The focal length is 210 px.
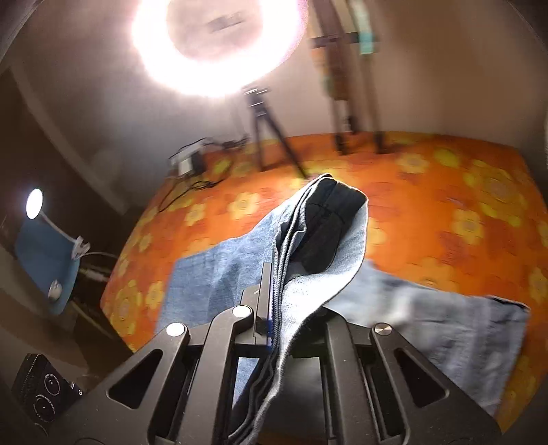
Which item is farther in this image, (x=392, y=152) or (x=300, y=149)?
(x=300, y=149)

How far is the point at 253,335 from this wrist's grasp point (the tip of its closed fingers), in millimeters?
58

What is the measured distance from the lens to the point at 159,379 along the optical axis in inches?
1.64

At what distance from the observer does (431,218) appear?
0.284 metres

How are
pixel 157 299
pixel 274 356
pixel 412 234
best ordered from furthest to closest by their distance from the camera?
pixel 157 299
pixel 412 234
pixel 274 356

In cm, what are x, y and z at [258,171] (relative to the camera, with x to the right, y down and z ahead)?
(-4.1, -11.1, 50.8)

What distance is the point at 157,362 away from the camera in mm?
53

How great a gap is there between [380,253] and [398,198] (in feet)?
0.374

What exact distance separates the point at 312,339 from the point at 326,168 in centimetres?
40.3

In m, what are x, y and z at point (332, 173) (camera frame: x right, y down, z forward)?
(0.117, -0.090, 0.421)

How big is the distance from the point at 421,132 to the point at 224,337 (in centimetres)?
58.6

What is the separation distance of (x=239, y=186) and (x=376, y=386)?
1.598 ft

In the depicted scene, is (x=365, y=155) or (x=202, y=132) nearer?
(x=365, y=155)

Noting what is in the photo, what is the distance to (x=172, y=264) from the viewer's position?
0.439 m

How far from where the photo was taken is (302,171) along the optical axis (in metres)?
0.433

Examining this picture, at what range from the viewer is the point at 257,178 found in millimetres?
494

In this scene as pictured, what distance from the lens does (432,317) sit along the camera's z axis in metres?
0.157

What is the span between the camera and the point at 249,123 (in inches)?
20.98

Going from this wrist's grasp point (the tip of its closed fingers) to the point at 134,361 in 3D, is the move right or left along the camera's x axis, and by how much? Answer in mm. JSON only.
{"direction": "left", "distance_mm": 48}

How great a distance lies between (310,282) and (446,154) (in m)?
0.466

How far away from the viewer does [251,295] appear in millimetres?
97

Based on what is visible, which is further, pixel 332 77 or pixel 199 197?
pixel 199 197

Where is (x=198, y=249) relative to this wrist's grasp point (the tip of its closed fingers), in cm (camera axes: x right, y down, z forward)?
(-16.7, 3.1, 30.4)

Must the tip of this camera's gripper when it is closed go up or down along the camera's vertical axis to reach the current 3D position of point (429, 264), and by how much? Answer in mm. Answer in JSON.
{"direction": "down", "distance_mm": 32}

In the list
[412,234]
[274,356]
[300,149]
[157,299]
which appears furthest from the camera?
[300,149]

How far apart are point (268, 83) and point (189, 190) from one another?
37.1 cm

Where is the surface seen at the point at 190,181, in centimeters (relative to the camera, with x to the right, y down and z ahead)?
(-26.5, -11.1, 62.1)
